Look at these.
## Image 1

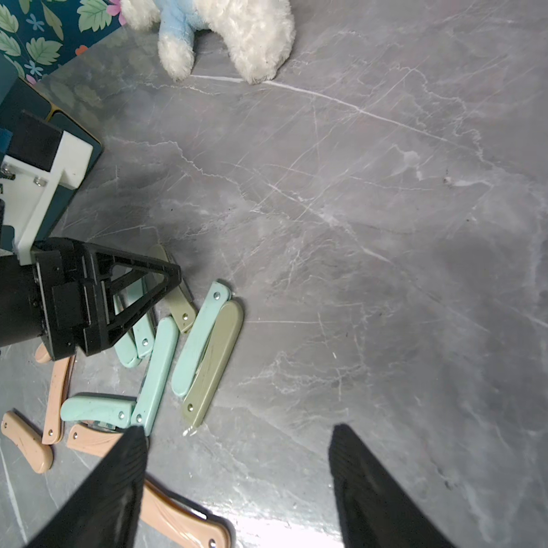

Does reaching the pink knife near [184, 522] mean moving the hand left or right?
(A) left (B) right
A
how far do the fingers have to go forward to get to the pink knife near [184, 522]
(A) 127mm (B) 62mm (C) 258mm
B
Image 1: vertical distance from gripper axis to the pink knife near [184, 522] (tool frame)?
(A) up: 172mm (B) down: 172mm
B
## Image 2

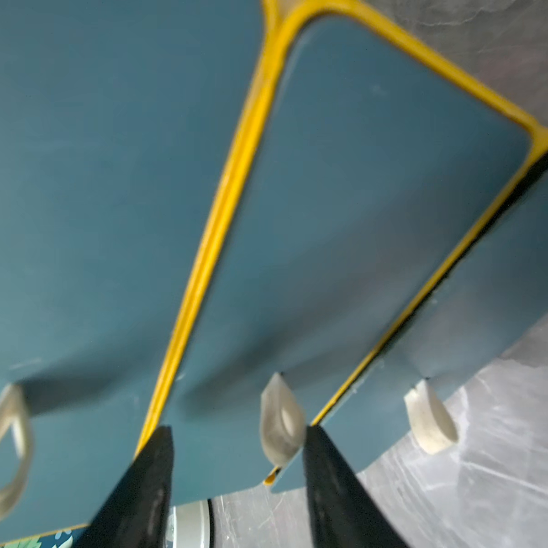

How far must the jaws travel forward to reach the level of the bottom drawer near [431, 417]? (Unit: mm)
18mm
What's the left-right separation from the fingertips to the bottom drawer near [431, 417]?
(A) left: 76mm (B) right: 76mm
B
